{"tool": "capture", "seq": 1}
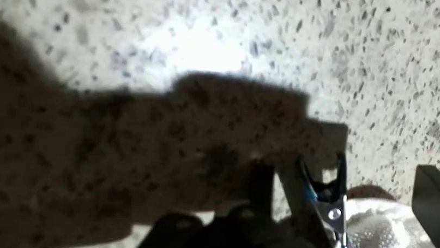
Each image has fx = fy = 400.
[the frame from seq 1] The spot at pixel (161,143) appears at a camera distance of 5.6 inches.
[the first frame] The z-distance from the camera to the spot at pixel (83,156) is 5.2 inches.
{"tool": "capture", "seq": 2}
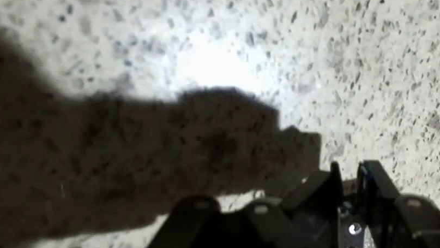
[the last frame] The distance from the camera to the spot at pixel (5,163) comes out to 5.2 inches.
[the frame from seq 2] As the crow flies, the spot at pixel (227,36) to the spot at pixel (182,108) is 1.2 inches.
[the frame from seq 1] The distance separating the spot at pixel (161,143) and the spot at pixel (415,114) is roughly 5.2 inches.
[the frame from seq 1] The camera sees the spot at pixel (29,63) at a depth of 4.6 inches.
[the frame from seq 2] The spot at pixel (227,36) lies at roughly 5.8 inches from the camera.
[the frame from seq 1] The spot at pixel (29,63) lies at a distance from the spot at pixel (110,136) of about 1.2 inches.
